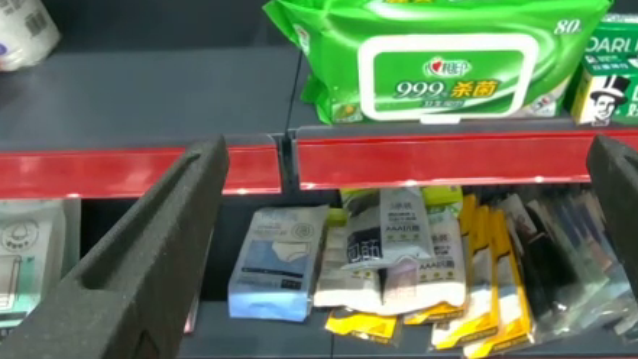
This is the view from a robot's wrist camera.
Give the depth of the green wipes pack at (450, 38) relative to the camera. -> approximately 0.304 m
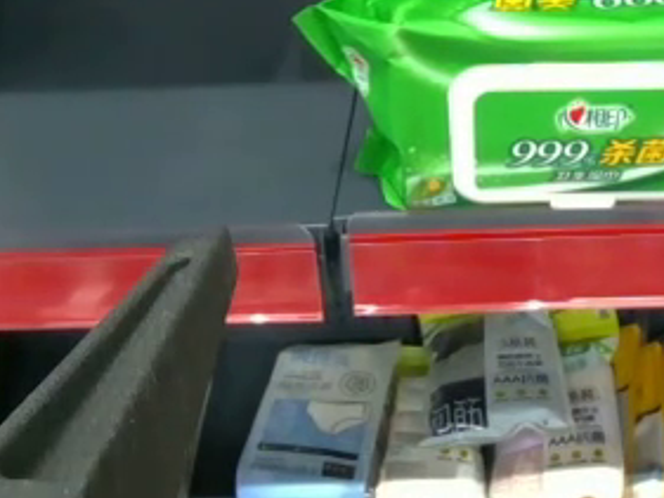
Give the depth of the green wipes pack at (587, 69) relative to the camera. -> approximately 0.303 m
